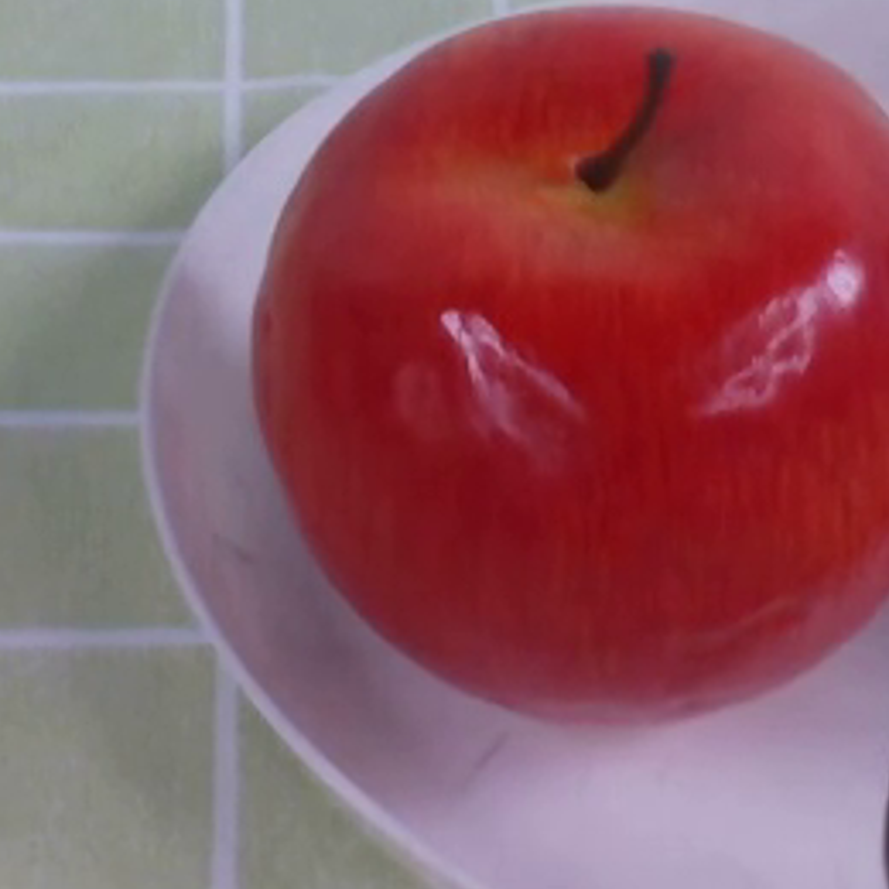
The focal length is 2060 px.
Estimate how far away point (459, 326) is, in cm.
21.0
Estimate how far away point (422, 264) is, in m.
0.21
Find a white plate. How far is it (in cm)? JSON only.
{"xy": [692, 866], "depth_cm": 23.9}
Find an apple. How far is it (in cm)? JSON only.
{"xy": [617, 329], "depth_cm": 20.7}
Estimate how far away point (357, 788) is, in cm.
23.7
